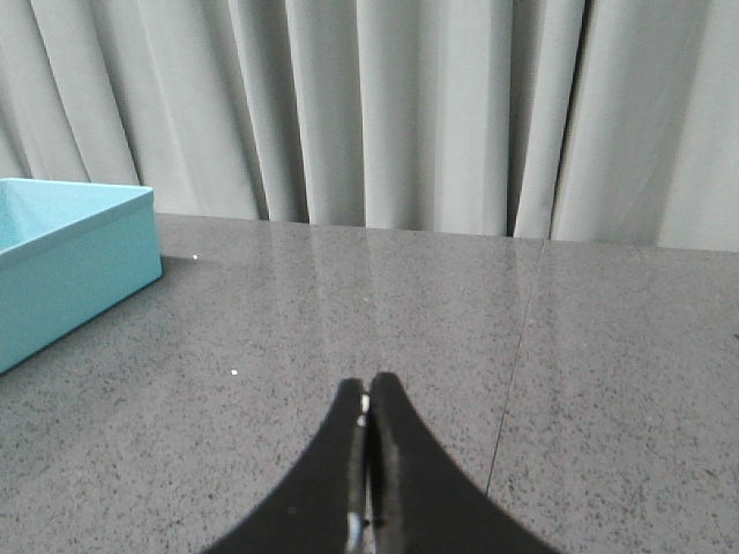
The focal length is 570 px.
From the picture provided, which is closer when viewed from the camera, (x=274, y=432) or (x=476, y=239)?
(x=274, y=432)

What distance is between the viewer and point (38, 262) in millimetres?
497

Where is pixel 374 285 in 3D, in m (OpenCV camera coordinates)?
(0.009, 0.023, 0.601)

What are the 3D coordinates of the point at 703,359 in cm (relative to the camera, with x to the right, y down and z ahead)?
(26.2, 7.4, 44.5)

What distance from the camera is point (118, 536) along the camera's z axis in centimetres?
32.6

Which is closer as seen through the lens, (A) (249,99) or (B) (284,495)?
(B) (284,495)

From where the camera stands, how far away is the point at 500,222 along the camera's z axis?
2.297 feet

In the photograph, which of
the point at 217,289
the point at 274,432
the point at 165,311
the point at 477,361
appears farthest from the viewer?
the point at 217,289

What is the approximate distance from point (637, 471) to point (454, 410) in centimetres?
12.0

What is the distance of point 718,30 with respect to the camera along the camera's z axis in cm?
56.4

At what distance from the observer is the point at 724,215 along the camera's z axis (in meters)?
0.626

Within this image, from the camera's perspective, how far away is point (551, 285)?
1.884ft

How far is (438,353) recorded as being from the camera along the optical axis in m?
0.475

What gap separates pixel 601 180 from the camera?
0.639m

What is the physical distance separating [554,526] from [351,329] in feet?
0.829

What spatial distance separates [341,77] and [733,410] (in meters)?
0.557

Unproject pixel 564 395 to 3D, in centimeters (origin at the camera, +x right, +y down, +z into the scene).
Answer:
(14.4, 9.5, 41.5)

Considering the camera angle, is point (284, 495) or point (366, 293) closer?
point (284, 495)

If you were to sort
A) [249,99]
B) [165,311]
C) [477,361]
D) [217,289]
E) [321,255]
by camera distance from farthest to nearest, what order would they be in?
[249,99] > [321,255] > [217,289] > [165,311] > [477,361]

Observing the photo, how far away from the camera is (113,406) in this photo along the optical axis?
437mm

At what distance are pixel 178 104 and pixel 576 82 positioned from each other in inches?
20.02

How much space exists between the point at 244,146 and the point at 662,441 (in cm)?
63.2

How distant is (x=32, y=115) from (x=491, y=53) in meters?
0.687
